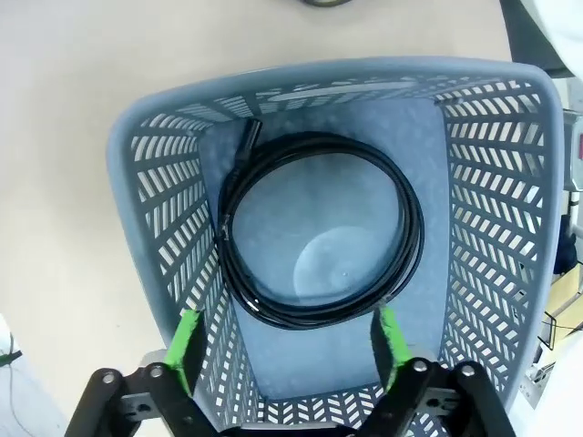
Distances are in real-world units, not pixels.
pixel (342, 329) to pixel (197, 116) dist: 22.4 centimetres
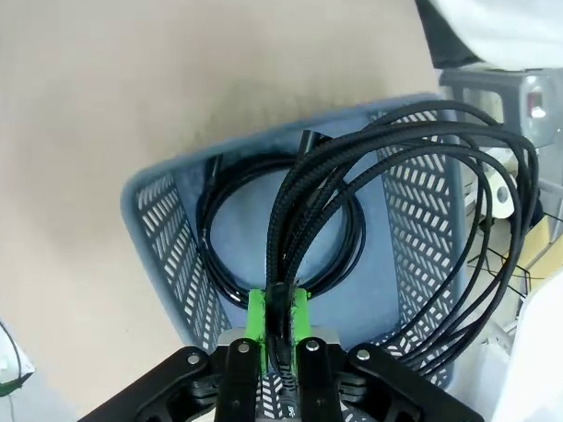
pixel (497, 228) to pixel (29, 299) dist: 181.2 centimetres
